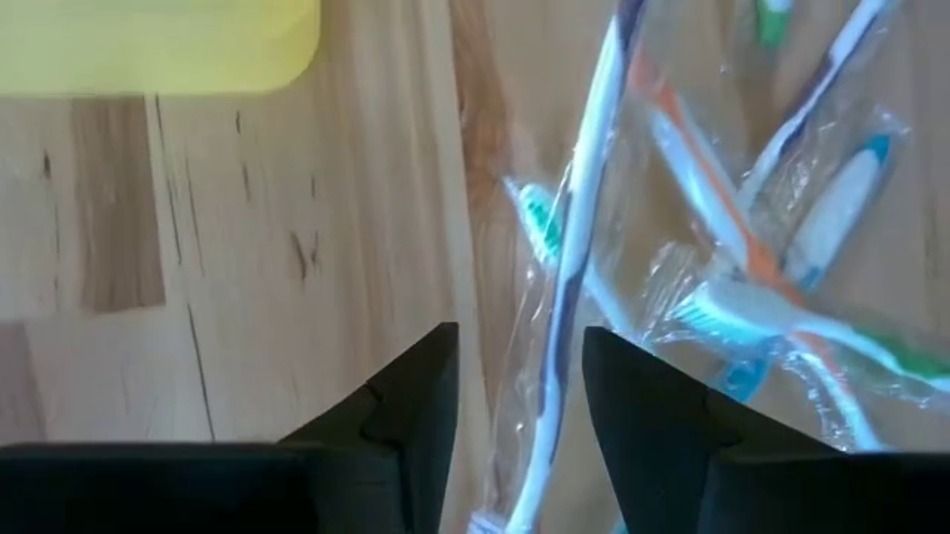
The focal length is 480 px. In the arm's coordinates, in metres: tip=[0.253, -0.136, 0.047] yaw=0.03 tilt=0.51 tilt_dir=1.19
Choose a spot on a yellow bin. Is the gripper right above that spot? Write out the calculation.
Yellow bin: at (83, 46)
Spot straight below the gripper: (483, 348)
Offset right in the image ≈ -0.109 m
Offset up in the image ≈ 0.078 m
Image right, in the arm's axes = (cos(yaw), sin(yaw)) = (cos(0.03), sin(0.03)) = (1.000, 0.030)
Image up, in the arm's axes = (-sin(yaw), cos(yaw)) = (-0.030, 1.000)
Move = offset right × image right + offset up × image up = -0.109 × (1.000, 0.030) + 0.078 × (-0.030, 1.000) = (-0.111, 0.075) m
Target = tip + move = (0.253, -0.136) + (-0.111, 0.075) = (0.142, -0.061) m
Distance to move = √((-0.111)² + 0.075²) = 0.134 m
Lined up (within 0.02 m)? 0.134 ≥ 0.02, so no
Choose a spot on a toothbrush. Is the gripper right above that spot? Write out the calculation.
Toothbrush: at (812, 91)
Spot straight below the gripper: (483, 348)
Offset right in the image ≈ 0.117 m
Offset up in the image ≈ 0.090 m
Image right, in the arm's axes = (cos(yaw), sin(yaw)) = (cos(0.03), sin(0.03)) = (1.000, 0.030)
Image up, in the arm's axes = (-sin(yaw), cos(yaw)) = (-0.030, 1.000)
Move = offset right × image right + offset up × image up = 0.117 × (1.000, 0.030) + 0.090 × (-0.030, 1.000) = (0.114, 0.094) m
Target = tip + move = (0.253, -0.136) + (0.114, 0.094) = (0.367, -0.042) m
Distance to move = √(0.114² + 0.094²) = 0.148 m
Lined up (within 0.02 m)? 0.148 ≥ 0.02, so no
